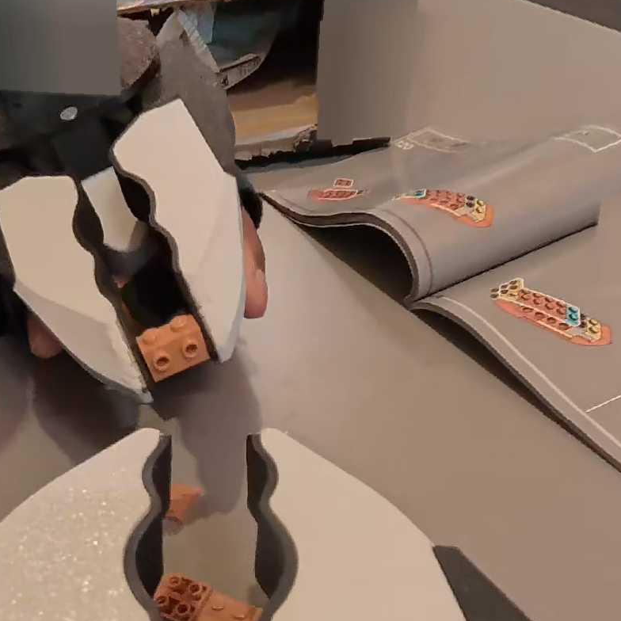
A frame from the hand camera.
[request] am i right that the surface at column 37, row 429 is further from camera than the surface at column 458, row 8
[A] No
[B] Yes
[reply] A
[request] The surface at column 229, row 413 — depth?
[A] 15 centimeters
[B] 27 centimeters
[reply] B
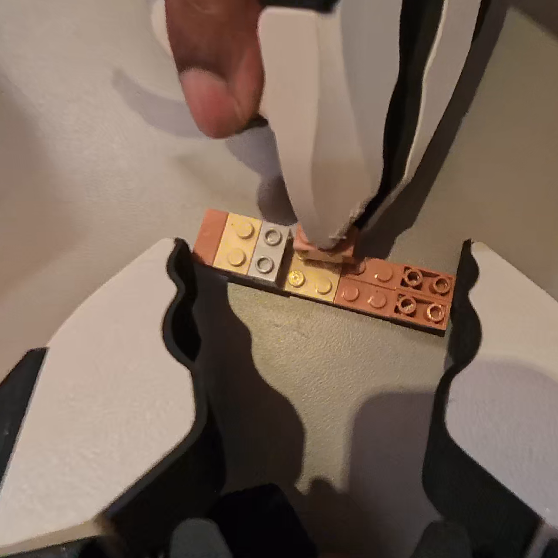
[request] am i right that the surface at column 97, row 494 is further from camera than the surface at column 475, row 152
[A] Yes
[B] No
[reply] B
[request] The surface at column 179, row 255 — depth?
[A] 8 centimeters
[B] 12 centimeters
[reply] B
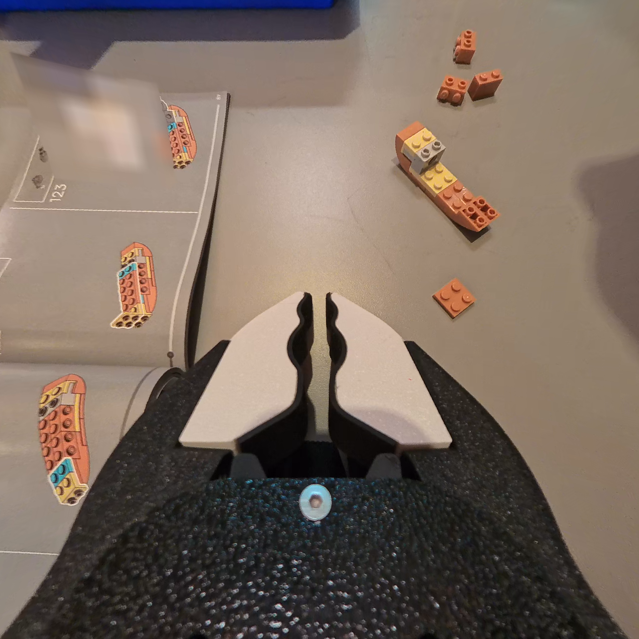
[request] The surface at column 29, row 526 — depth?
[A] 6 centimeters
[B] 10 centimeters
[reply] B
